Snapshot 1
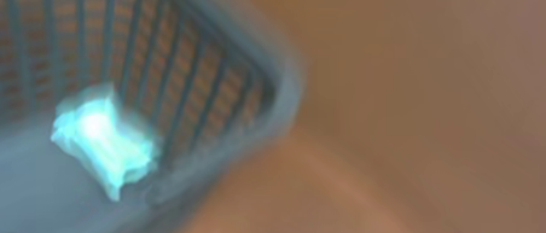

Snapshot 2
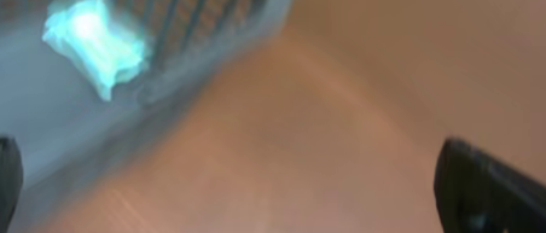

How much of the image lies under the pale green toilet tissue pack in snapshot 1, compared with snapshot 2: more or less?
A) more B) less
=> B
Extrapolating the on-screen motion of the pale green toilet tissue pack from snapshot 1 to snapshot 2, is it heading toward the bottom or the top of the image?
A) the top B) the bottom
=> A
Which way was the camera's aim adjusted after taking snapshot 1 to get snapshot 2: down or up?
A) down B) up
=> A
